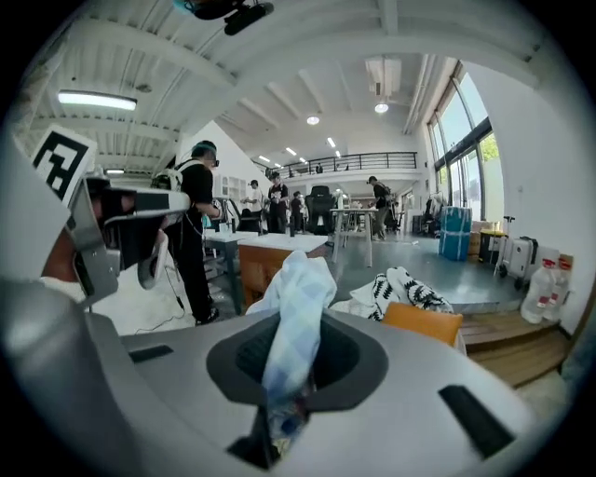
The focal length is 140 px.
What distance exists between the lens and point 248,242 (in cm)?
105.1

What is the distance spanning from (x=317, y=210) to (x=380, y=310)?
6.567ft

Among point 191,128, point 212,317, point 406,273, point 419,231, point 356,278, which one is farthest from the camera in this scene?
point 419,231

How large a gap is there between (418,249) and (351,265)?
6.823 ft

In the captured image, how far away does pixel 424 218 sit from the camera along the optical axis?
4.505m

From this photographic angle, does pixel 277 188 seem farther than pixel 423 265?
Yes

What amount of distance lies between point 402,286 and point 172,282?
3158mm

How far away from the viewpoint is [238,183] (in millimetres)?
4188

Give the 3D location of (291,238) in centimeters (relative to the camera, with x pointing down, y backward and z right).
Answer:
(0.1, -121.6, -7.8)

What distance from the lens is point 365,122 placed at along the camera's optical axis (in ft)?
16.334

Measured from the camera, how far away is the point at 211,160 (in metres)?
1.114

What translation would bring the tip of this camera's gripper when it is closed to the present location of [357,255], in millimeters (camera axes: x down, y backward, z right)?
(279, -2394, 1051)

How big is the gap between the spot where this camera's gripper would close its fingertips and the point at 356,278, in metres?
1.678

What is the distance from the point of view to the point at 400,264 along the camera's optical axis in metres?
1.926

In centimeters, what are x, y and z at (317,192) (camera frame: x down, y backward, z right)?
(-80.4, -240.8, 28.6)

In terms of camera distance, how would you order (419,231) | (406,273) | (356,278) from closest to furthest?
(406,273) < (356,278) < (419,231)

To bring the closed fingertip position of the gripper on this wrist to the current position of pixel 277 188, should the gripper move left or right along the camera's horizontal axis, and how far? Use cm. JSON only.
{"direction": "left", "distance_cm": 56.6}

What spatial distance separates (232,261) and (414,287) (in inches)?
55.92

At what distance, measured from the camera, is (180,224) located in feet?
2.825

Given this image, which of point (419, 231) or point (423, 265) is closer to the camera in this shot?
point (423, 265)

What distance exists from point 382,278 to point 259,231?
2.000 m

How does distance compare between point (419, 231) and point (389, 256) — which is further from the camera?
point (419, 231)

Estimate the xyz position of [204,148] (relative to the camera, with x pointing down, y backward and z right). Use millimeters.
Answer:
(-814, -1007, -879)

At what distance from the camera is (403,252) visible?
2.522 m

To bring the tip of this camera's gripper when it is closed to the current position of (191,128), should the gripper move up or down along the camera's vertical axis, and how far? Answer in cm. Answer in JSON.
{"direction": "up", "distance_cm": 215.6}

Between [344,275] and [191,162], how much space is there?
192.8 cm

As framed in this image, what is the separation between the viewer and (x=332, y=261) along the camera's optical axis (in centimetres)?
212.8
